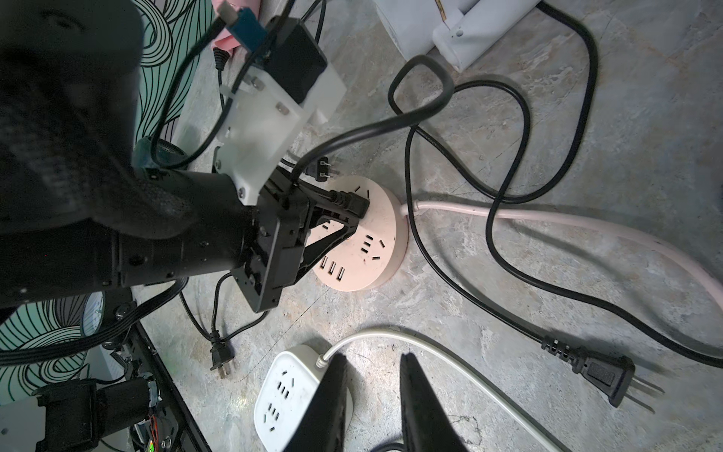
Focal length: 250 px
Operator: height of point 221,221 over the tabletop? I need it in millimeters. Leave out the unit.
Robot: 159
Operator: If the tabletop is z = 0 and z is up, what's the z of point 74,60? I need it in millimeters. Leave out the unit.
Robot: 226
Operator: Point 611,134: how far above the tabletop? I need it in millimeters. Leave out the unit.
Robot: 0
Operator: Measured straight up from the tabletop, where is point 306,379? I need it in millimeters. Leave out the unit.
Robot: 30
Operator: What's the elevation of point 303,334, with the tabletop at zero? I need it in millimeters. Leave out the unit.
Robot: 0
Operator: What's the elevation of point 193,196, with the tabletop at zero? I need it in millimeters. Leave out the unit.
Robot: 171
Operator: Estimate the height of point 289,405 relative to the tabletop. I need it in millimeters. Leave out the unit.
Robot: 31
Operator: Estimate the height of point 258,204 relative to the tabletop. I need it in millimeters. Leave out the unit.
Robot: 147
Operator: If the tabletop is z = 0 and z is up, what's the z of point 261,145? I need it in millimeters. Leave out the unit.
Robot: 152
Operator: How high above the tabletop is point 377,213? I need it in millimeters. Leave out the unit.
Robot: 30
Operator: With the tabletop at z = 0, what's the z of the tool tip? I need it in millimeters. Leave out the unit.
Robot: 150
